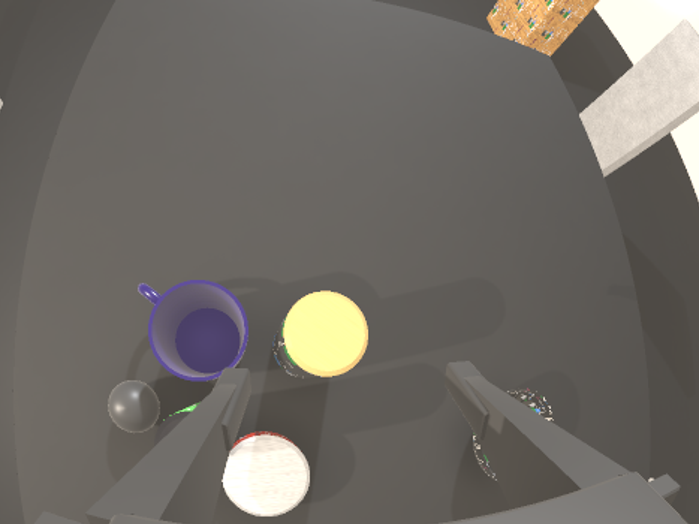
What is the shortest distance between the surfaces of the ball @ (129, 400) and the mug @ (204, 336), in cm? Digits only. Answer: 3
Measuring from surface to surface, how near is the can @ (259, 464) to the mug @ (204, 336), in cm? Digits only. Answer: 6
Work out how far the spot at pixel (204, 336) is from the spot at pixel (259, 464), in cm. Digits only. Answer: 14
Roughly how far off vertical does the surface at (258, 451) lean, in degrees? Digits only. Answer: 90
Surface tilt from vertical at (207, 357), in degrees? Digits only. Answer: 90
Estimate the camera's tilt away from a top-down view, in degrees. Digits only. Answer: 24
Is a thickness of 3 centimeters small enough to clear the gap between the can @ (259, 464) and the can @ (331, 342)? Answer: yes
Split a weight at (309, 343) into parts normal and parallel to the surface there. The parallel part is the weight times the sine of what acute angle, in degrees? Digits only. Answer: 0
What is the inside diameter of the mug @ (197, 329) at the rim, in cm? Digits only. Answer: 8
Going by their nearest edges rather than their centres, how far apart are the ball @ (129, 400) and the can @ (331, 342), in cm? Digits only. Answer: 13
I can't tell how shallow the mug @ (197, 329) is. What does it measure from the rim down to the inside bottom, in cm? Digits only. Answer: 8
